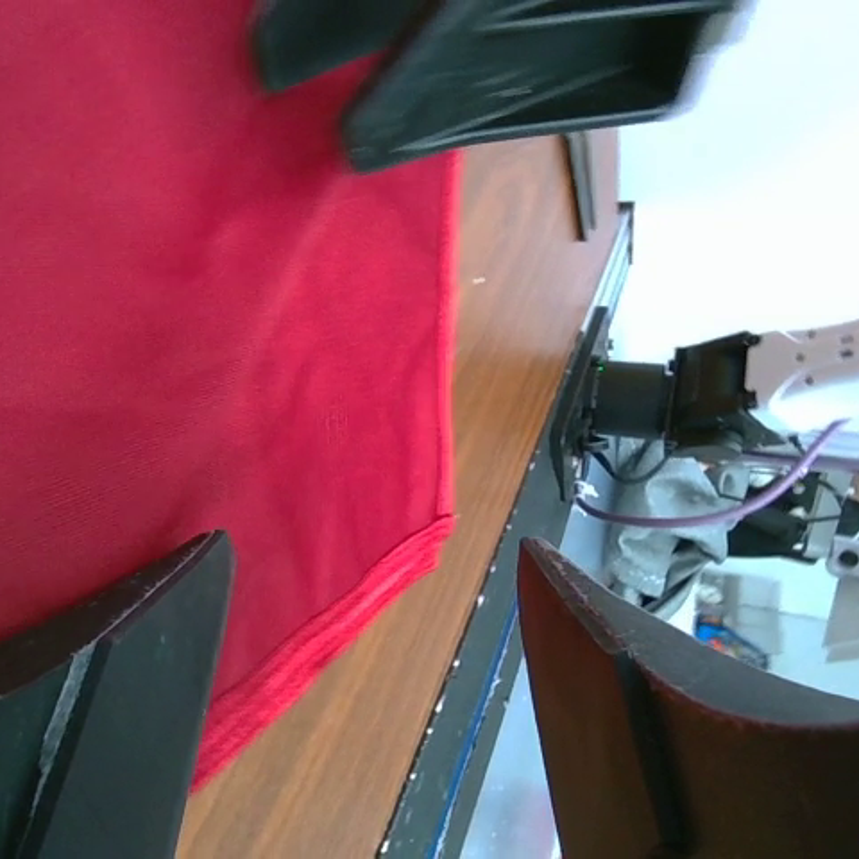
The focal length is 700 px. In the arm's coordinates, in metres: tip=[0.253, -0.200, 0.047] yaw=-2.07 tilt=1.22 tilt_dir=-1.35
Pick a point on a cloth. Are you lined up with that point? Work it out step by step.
Cloth: pixel (131, 323)
Spot straight below the gripper: (221, 525)
Offset right in the picture: about -0.026 m
Offset up in the picture: about 0.047 m
Picture right, in the arm's axes = (cos(yaw), sin(yaw)) = (cos(-2.07), sin(-2.07)) = (-0.479, -0.878)
Picture up, in the arm's axes = (-sin(yaw), cos(yaw)) = (0.878, -0.479)
Move = offset right * picture right + offset up * picture up = -0.026 * (-0.479, -0.878) + 0.047 * (0.878, -0.479) = (0.054, 0.000) m
New position = tip + move = (0.253, -0.200) + (0.054, 0.000) = (0.307, -0.200) m
Length of the move = sqrt(0.054^2 + 0.000^2) = 0.054 m
Lined up (within 0.02 m)? 0.054 >= 0.02, so no
